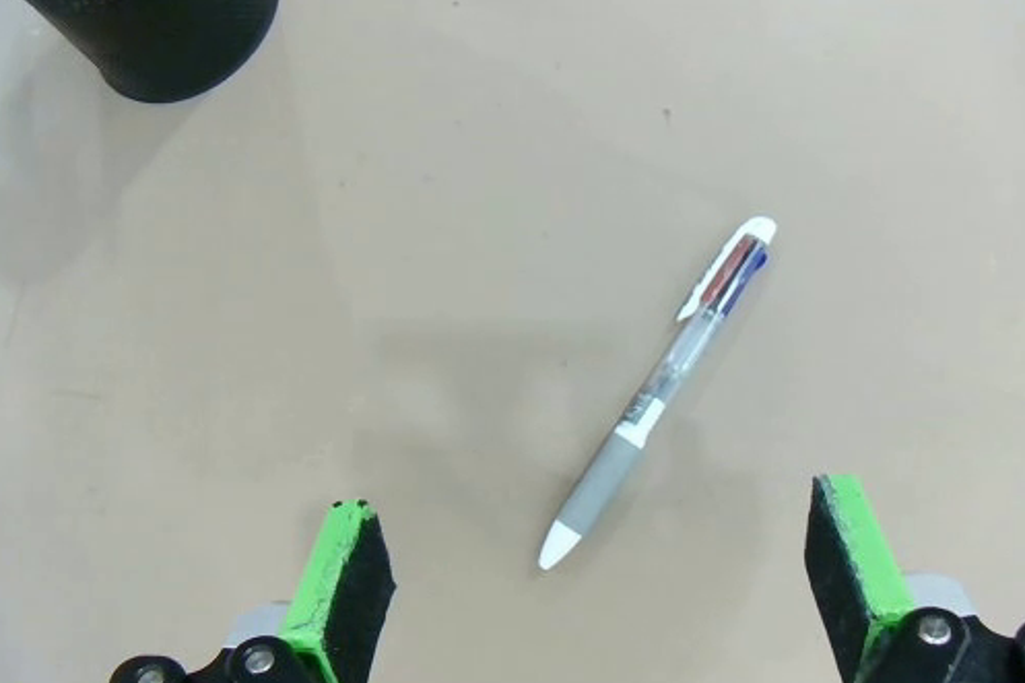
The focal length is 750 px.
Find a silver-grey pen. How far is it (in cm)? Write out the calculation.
Location: (660, 397)
Edges: (540, 568), (766, 218)
Span in the image = √((766 − 540)² + (568 − 218)²) = 417 px
Physical span ≈ 14.2 cm
Distance = focal length × physical span / span in the image = 750 × 14.2 / 417 = 25.5 cm
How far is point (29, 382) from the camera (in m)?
0.221
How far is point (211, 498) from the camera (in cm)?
22.8
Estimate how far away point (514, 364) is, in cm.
24.6
